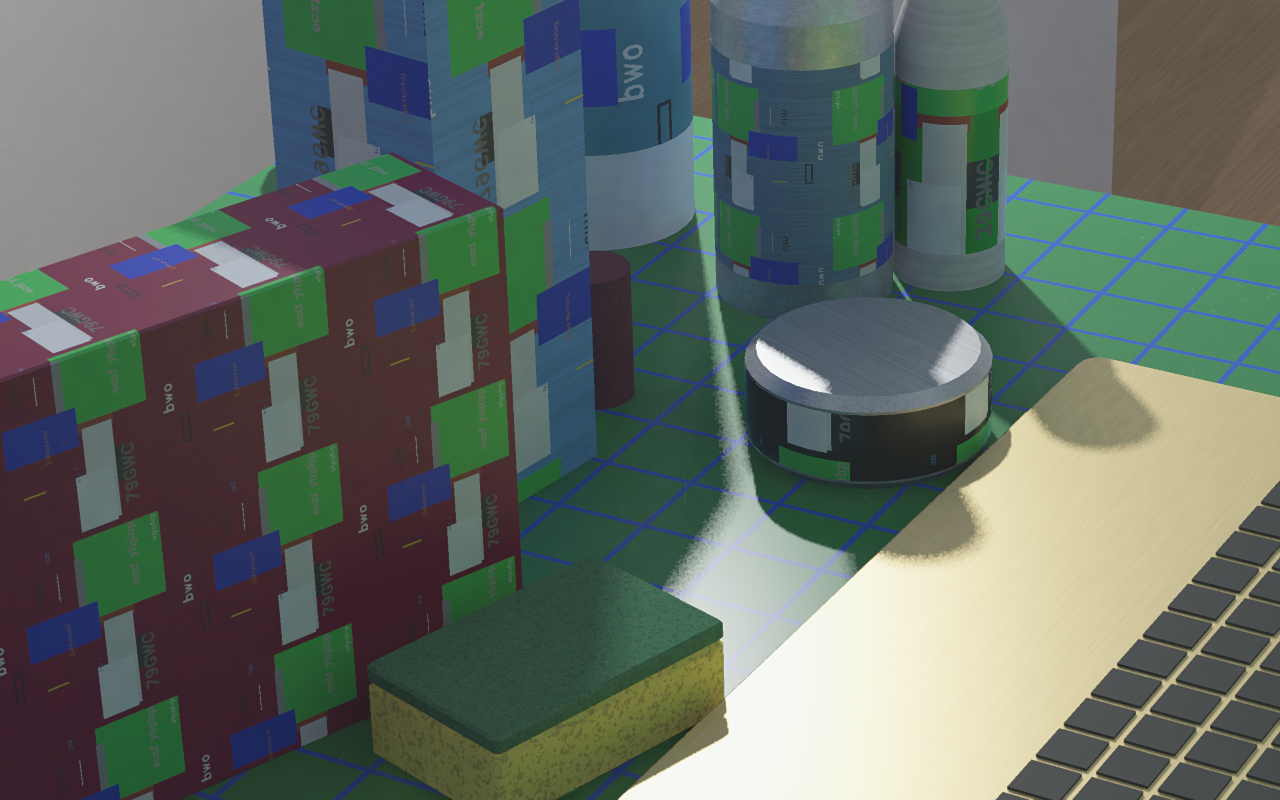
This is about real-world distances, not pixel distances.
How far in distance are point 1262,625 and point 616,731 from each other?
20.4 cm

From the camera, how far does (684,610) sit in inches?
41.45

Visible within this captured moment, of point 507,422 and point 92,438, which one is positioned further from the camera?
point 507,422

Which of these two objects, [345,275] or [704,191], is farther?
[704,191]

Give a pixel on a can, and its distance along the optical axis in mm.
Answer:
[868,392], 1170 mm

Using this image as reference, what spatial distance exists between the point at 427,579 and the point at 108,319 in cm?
14.6

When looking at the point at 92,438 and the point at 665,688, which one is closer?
the point at 92,438

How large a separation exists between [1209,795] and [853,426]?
22.5 cm

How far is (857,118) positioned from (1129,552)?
0.228 meters

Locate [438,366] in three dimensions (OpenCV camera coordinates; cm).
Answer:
(-5.9, -1.0, 103.2)

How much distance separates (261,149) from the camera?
2.765m

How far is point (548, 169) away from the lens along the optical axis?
1144mm

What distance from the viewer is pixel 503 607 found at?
1058 millimetres

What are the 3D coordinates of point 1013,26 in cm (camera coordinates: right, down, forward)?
(28.1, -28.1, 263.2)

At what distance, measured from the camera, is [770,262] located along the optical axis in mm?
1291

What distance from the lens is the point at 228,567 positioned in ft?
3.305

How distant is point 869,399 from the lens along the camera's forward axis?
1.167 meters

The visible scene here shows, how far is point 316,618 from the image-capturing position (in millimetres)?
1036
